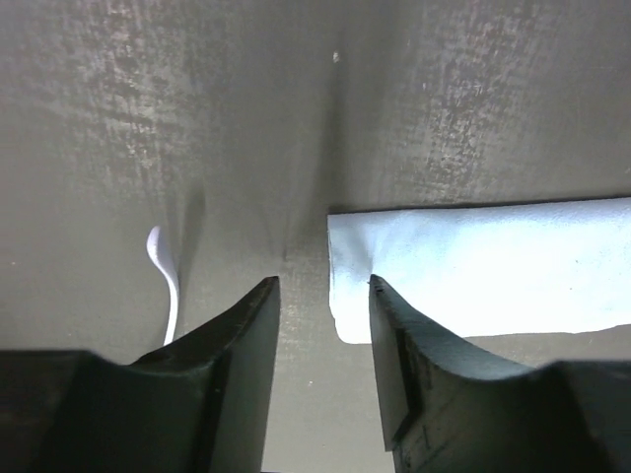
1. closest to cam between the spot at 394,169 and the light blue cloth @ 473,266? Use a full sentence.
Between the spot at 394,169 and the light blue cloth @ 473,266, the one closer to the camera is the spot at 394,169.
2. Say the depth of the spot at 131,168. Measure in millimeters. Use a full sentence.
The camera sees the spot at 131,168 at a depth of 134 millimeters.
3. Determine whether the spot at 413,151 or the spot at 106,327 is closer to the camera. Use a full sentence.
Between the spot at 413,151 and the spot at 106,327, the one closer to the camera is the spot at 413,151.
